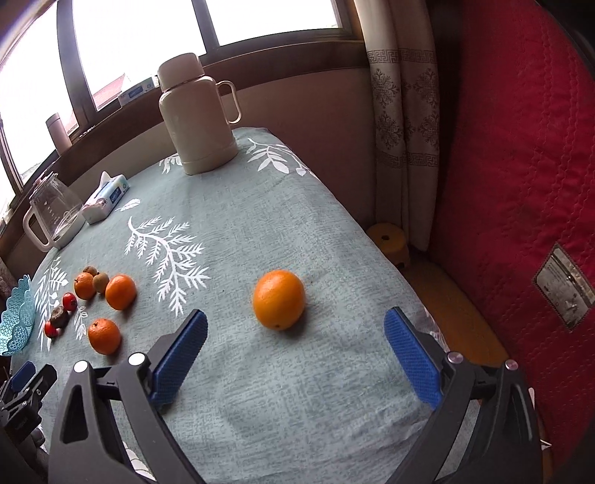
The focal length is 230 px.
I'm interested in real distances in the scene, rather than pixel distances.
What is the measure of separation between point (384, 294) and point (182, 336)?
136mm

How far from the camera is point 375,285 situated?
165mm

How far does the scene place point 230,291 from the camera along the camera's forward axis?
7.71 inches

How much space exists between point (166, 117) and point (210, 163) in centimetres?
13.6

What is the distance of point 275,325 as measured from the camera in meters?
0.147

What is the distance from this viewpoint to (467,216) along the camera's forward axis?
691 mm

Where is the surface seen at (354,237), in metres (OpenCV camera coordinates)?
(0.055, -0.008, 0.209)

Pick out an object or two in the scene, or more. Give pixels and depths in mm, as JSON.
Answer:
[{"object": "lone orange", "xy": [278, 298], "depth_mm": 145}]

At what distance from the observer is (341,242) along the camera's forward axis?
203 millimetres

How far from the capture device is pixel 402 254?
3.022ft

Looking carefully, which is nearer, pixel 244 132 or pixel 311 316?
pixel 311 316

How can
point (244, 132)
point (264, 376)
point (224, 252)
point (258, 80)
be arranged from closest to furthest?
point (264, 376) → point (224, 252) → point (244, 132) → point (258, 80)

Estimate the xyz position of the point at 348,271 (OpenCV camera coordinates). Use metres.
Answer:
(0.042, 0.020, 0.178)

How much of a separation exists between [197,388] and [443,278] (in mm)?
1082

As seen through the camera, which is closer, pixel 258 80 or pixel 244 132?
pixel 244 132

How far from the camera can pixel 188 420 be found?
0.114m

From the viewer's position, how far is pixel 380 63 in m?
0.537

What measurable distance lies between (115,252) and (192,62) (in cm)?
35.6
